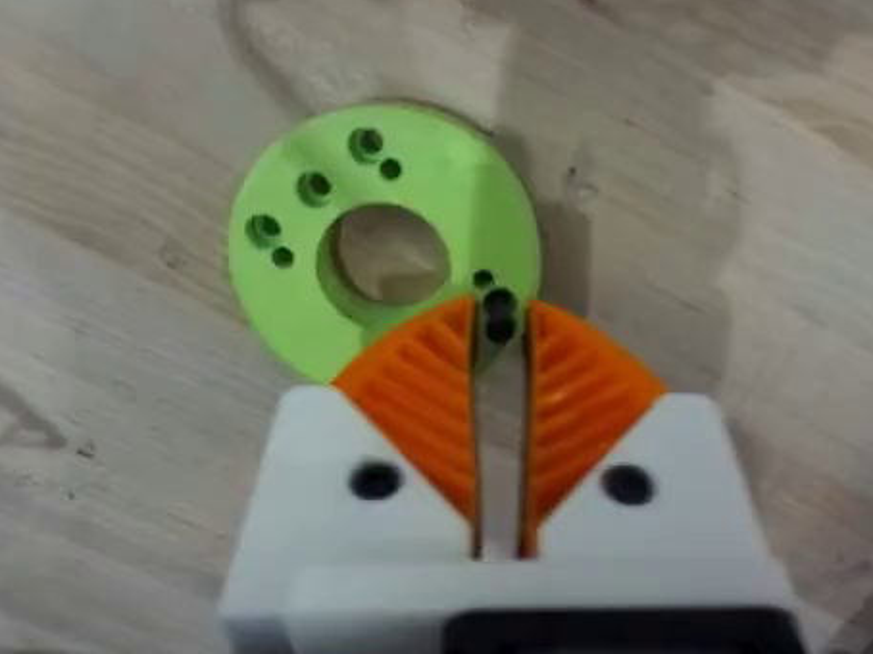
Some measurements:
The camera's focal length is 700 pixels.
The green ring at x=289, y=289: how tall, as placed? It stands 2.1 cm high.
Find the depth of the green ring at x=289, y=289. About 20.0 cm from the camera.
